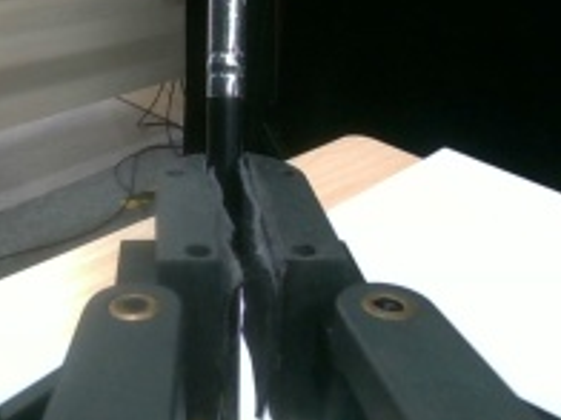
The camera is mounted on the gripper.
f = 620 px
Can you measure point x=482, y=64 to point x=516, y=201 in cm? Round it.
60

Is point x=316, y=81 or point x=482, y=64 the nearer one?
point x=482, y=64

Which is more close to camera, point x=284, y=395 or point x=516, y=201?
point x=284, y=395

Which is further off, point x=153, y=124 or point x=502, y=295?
point x=153, y=124

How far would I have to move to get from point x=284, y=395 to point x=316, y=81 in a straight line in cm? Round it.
138

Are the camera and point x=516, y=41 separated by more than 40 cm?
yes

